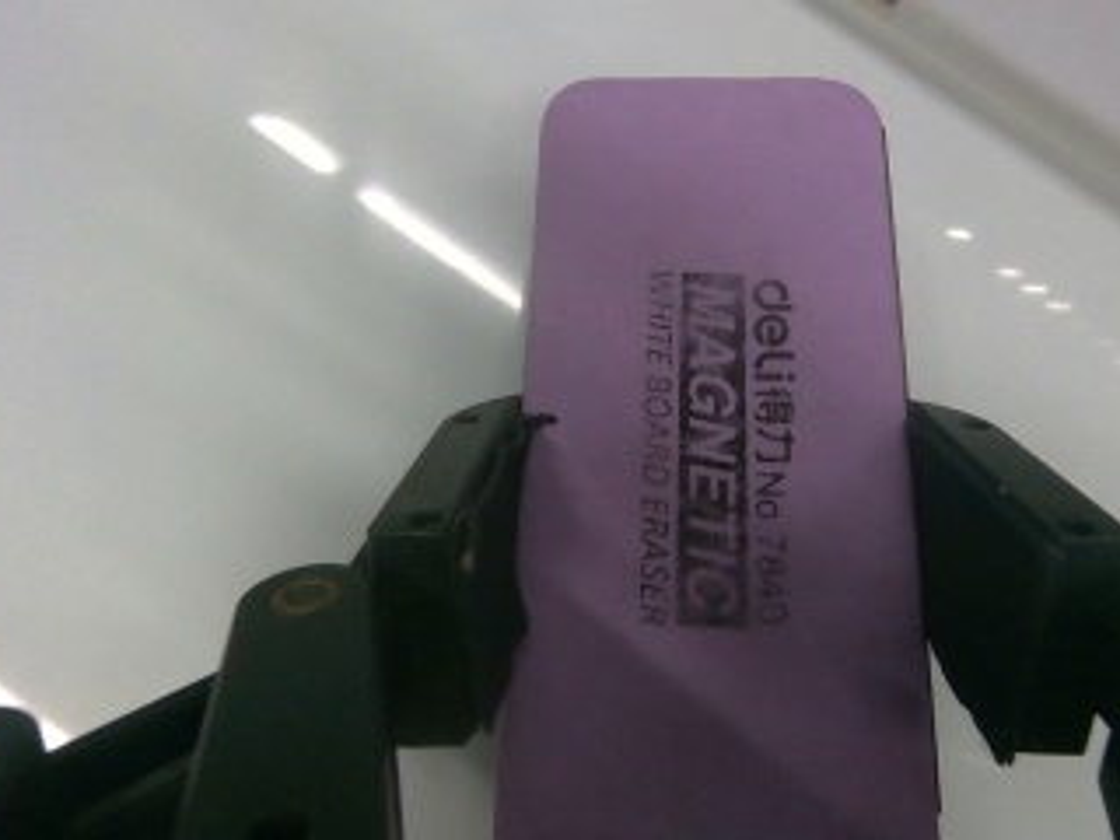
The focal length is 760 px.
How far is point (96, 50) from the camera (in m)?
0.13
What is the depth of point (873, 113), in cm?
9.6
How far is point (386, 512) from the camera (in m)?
0.07
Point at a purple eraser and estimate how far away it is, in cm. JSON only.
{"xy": [715, 708], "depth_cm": 8.0}
